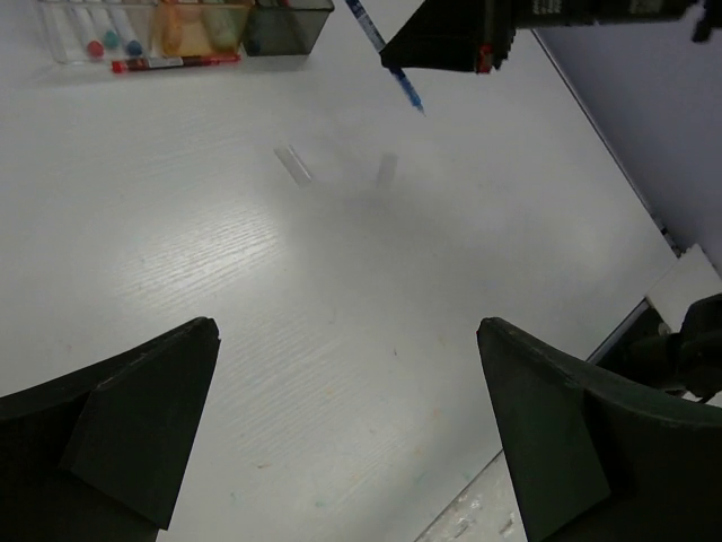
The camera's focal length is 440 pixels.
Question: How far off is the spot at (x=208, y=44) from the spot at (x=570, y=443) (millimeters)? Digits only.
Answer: 450

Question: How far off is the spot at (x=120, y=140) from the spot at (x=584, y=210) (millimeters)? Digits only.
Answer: 559

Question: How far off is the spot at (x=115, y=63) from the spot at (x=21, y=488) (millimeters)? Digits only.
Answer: 413

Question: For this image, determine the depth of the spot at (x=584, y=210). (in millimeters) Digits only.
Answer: 602

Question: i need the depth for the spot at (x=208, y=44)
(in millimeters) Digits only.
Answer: 410

